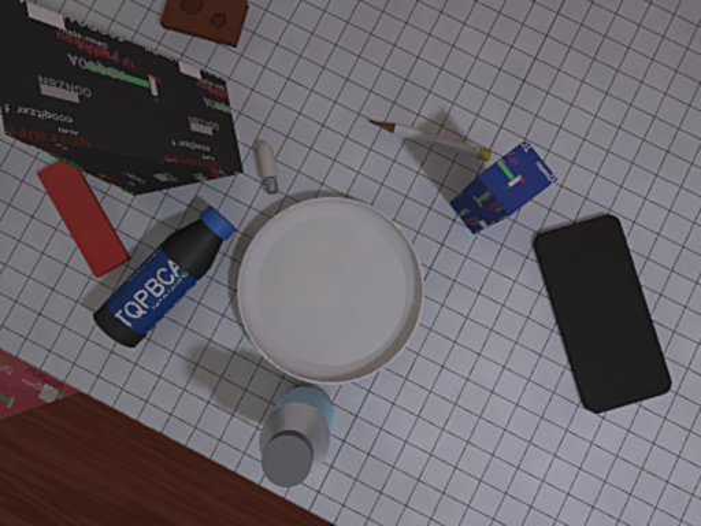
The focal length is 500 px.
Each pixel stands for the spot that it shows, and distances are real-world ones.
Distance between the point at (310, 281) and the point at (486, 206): 15.9 cm
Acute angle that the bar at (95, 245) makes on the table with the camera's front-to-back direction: 34°
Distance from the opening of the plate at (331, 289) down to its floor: 1.6 cm
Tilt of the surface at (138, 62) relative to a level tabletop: 60°
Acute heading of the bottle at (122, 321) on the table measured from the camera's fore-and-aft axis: 40°
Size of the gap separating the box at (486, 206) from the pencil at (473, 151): 1.1 cm
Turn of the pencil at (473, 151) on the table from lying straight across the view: 17°
